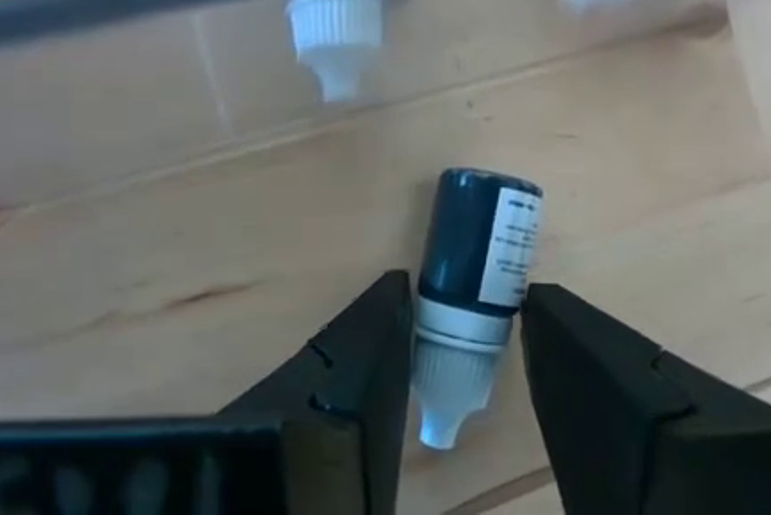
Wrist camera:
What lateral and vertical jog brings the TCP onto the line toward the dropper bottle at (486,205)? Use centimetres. right: 0.1 and up: 2.2
